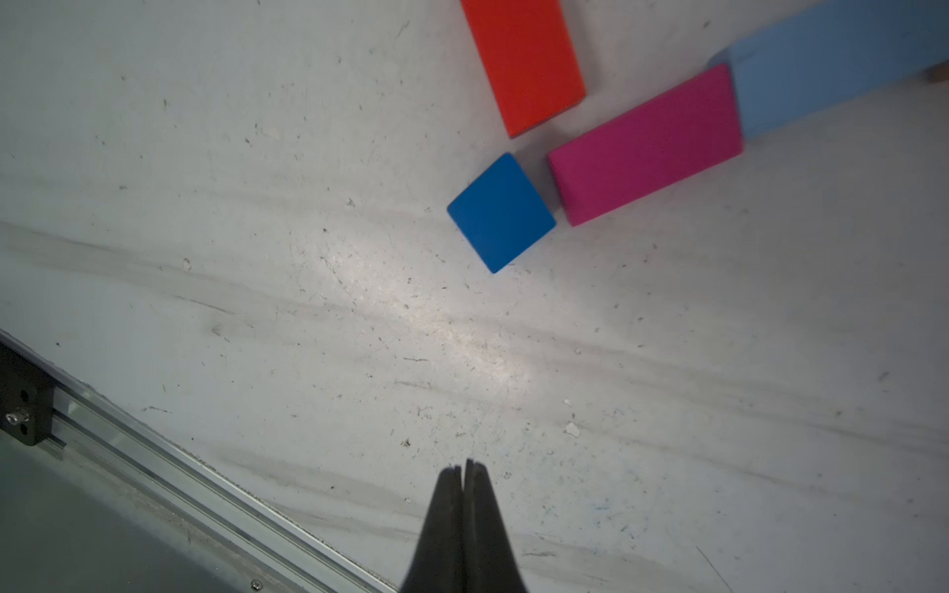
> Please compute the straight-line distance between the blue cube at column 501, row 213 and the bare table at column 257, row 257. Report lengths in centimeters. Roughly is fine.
14
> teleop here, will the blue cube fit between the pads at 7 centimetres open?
yes
